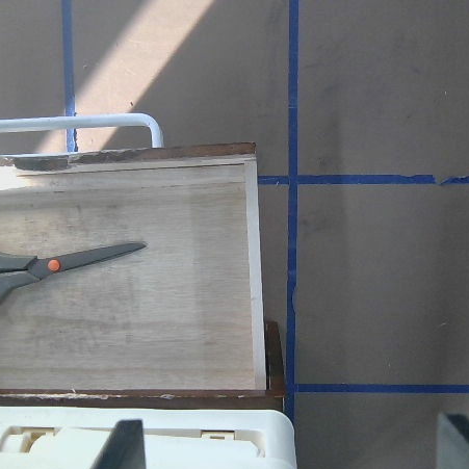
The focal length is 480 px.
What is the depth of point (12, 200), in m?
0.42
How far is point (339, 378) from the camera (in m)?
0.55
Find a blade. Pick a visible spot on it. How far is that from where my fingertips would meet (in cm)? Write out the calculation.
Where the fingertips would meet: at (287, 425), depth ≈ 16.0 cm
Blade: at (73, 260), depth ≈ 42.1 cm
Forward = object depth - fingertip depth = 42.1 - 16.0 = 26.1 cm
Right of the fingertips ≈ -16.7 cm
Down from the fingertips ≈ -5.0 cm
Straight-line distance = sqrt(forward^2 + right^2 + down^2) = sqrt(26.1^2 + (-16.7)^2 + (-5.0)^2) = 31.4 cm
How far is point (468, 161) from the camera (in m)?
0.52
